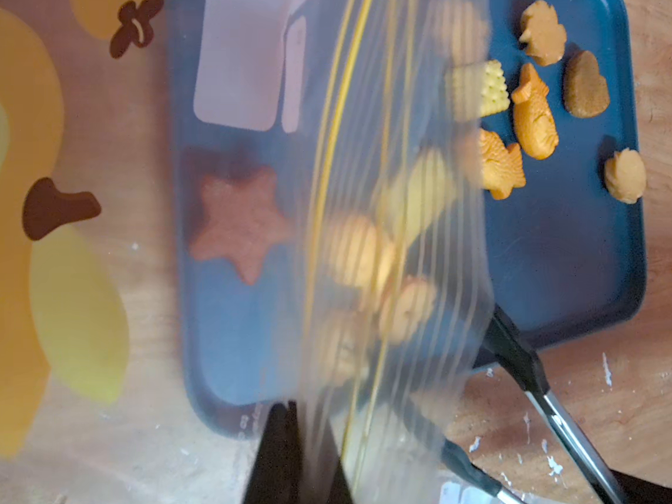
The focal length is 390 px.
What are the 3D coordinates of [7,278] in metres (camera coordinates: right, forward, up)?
(-0.132, 0.150, -0.010)

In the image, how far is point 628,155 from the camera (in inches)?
13.35

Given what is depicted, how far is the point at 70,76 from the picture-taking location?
154 mm

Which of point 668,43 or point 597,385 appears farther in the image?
point 668,43

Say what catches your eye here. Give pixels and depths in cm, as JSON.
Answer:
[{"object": "brown star cookie", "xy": [241, 225], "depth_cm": 19.1}]

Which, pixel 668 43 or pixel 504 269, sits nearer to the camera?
pixel 504 269

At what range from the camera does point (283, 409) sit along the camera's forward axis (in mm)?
95

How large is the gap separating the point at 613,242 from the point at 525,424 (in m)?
0.162

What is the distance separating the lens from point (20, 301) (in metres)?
0.153

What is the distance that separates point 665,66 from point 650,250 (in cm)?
17.8

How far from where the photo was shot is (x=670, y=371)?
414 millimetres

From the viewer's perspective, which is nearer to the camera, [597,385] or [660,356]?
[597,385]

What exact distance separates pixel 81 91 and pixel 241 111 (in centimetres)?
7.0

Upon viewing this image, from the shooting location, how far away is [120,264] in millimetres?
170

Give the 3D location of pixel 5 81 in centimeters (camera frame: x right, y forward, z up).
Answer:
(-13.4, 14.3, 6.4)

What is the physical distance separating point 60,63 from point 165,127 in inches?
1.90

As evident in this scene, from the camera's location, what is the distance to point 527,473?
0.315 meters

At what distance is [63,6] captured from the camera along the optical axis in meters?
0.150
